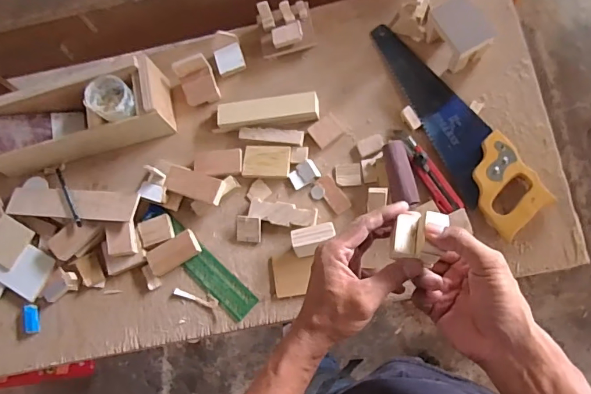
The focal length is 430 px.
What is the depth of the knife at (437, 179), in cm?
66.9
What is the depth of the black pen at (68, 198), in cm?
72.9
